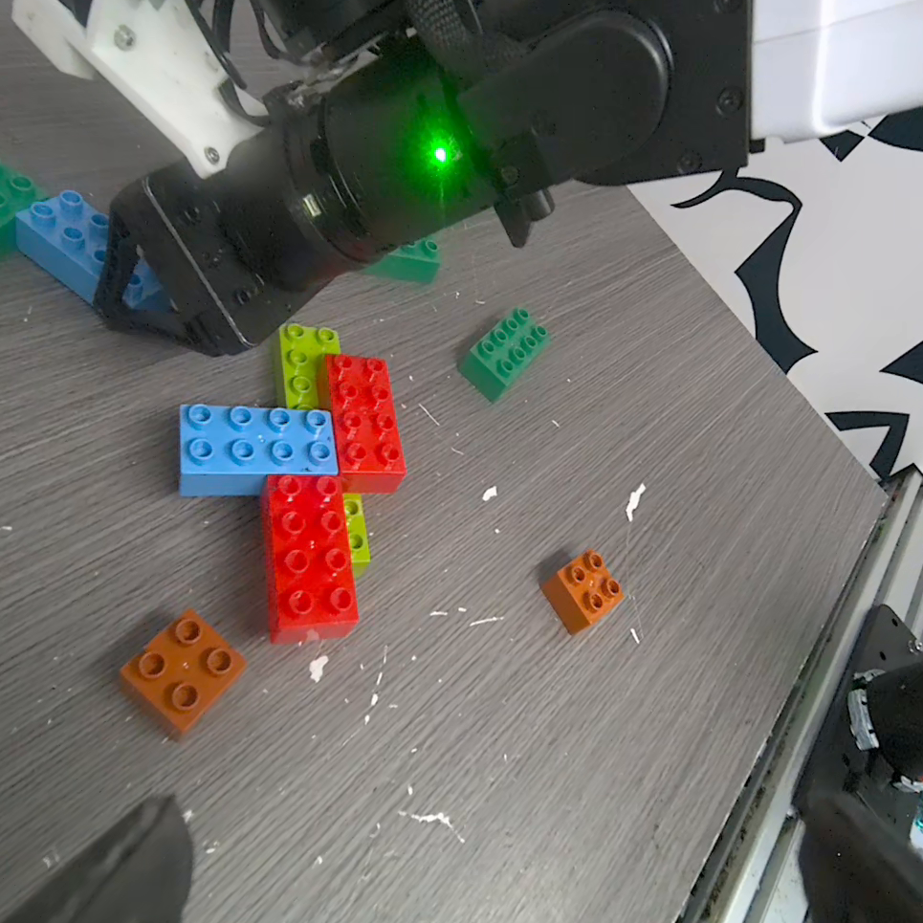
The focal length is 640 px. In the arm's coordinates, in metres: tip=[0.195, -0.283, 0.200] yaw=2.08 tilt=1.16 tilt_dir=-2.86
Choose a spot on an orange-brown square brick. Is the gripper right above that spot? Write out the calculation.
Orange-brown square brick: pixel (189, 666)
Where the gripper would land: (243, 919)
Offset right in the picture ≈ -0.040 m
Offset up in the picture ≈ 0.073 m
Picture right, in the arm's axes = (cos(yaw), sin(yaw)) = (cos(2.08), sin(2.08)) = (-0.487, 0.873)
Picture up, in the arm's axes = (-sin(yaw), cos(yaw)) = (-0.873, -0.487)
Move = offset right * picture right + offset up * picture up = -0.040 * (-0.487, 0.873) + 0.073 * (-0.873, -0.487) = (-0.044, -0.070) m
New position = tip + move = (0.195, -0.283) + (-0.044, -0.070) = (0.151, -0.353) m
Distance to move = sqrt((-0.044)^2 + (-0.070)^2) = 0.083 m
Lined up (within 0.02 m)? 0.083 >= 0.02, so no
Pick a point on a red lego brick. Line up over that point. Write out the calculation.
Red lego brick: pixel (304, 502)
Where the gripper would land: (243, 919)
Offset right in the picture ≈ -0.012 m (measured parallel to the ground, though from here the point appears right of the landing spot)
Offset up in the picture ≈ 0.138 m
Picture right, in the arm's axes = (cos(yaw), sin(yaw)) = (cos(2.08), sin(2.08)) = (-0.487, 0.873)
Picture up, in the arm's axes = (-sin(yaw), cos(yaw)) = (-0.873, -0.487)
Move = offset right * picture right + offset up * picture up = -0.012 * (-0.487, 0.873) + 0.138 * (-0.873, -0.487) = (-0.115, -0.078) m
New position = tip + move = (0.195, -0.283) + (-0.115, -0.078) = (0.080, -0.361) m
Distance to move = sqrt((-0.115)^2 + (-0.078)^2) = 0.139 m
Lined up to begin with (within 0.02 m)? 0.139 >= 0.02, so no
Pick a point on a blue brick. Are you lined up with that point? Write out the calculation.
Blue brick: pixel (240, 442)
Where the gripper would land: (243, 919)
Offset right in the picture ≈ -0.043 m
Offset up in the picture ≈ 0.157 m
Picture right, in the arm's axes = (cos(yaw), sin(yaw)) = (cos(2.08), sin(2.08)) = (-0.487, 0.873)
Picture up, in the arm's axes = (-sin(yaw), cos(yaw)) = (-0.873, -0.487)
Move = offset right * picture right + offset up * picture up = -0.043 * (-0.487, 0.873) + 0.157 * (-0.873, -0.487) = (-0.116, -0.114) m
New position = tip + move = (0.195, -0.283) + (-0.116, -0.114) = (0.079, -0.397) m
Distance to move = sqrt((-0.116)^2 + (-0.114)^2) = 0.163 m
Lined up (within 0.02 m)? 0.163 >= 0.02, so no
